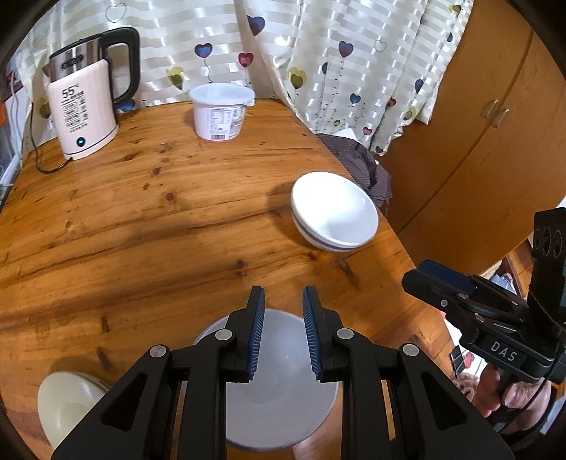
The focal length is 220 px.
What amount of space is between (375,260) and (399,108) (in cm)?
73.5

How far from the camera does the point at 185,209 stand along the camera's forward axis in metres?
0.264

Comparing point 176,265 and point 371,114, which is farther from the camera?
point 371,114

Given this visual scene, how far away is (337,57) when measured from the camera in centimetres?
53.5

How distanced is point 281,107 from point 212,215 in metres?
0.420

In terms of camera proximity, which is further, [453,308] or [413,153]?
[413,153]

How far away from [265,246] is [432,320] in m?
0.278

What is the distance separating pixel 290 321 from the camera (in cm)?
16.2

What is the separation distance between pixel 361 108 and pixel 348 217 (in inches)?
28.33

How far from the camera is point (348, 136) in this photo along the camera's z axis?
2.769ft

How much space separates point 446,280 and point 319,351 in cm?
14.7

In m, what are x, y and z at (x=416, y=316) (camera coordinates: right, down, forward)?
(0.195, 0.115, 0.256)

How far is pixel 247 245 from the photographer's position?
25.9 centimetres

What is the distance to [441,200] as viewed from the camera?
73.4cm

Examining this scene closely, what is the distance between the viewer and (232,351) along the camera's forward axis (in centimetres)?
7.4

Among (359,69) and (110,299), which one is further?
(359,69)

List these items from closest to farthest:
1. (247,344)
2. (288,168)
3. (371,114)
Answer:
(247,344) < (288,168) < (371,114)

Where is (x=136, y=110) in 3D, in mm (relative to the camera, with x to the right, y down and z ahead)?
(-363, -318, 387)

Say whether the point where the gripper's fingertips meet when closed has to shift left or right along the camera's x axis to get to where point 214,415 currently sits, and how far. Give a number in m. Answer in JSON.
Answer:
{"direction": "left", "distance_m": 0.018}

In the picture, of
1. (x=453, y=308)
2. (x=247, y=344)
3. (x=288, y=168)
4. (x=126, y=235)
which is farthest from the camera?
(x=288, y=168)

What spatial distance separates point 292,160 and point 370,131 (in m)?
0.644

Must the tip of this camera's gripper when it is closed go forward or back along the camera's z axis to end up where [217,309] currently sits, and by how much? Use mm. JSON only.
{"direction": "forward", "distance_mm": 77}

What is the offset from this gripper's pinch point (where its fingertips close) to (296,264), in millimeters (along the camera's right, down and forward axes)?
(19, -2, 129)

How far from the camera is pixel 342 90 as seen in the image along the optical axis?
0.668m

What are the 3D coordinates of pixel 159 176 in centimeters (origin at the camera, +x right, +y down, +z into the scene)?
(-18.5, -9.2, 28.4)

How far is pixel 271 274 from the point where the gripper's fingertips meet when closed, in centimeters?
11.5

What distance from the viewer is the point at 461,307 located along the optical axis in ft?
0.327
